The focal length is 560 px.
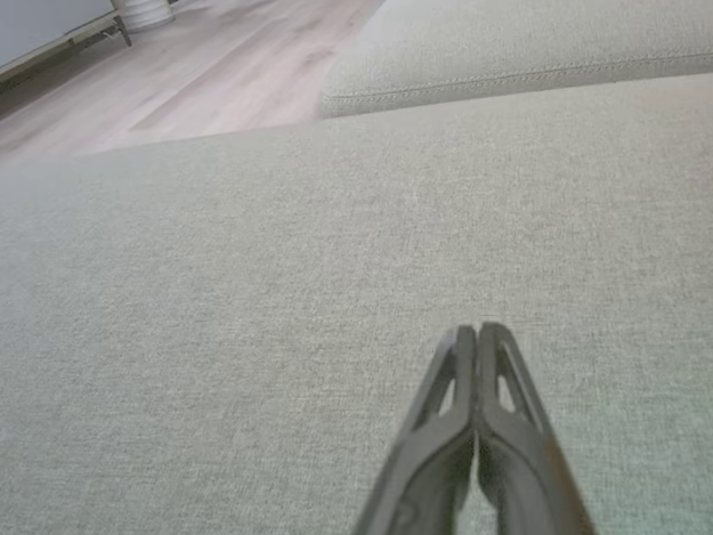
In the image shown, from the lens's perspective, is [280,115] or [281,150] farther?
[280,115]

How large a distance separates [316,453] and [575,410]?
0.086 meters

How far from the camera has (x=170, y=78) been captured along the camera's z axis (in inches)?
90.14

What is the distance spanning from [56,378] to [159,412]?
0.063 metres

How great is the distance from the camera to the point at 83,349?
270mm

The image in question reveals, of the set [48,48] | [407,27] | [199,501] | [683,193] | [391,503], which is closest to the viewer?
[391,503]

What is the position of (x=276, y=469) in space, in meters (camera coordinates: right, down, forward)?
(-0.026, 0.066, 0.189)

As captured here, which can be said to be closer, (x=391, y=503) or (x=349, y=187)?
(x=391, y=503)

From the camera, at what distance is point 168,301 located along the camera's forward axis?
0.280m

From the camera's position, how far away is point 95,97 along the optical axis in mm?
2334

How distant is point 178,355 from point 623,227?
19.5 centimetres

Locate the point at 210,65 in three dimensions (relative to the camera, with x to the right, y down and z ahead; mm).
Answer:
(-536, -761, 2306)

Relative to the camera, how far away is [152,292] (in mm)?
289

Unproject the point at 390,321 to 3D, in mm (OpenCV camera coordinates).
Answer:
(14, 21, 223)

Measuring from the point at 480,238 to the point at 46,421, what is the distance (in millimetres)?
190

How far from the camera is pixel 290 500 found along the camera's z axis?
0.180 meters

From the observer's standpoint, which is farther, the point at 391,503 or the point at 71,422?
the point at 71,422

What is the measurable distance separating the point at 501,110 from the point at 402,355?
0.235 meters

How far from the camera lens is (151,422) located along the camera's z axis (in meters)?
0.223

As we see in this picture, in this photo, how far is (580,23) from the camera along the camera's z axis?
0.564 metres

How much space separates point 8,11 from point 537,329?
2.773m

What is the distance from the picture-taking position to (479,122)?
1.186ft

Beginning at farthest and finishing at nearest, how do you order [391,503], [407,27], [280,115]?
[280,115], [407,27], [391,503]
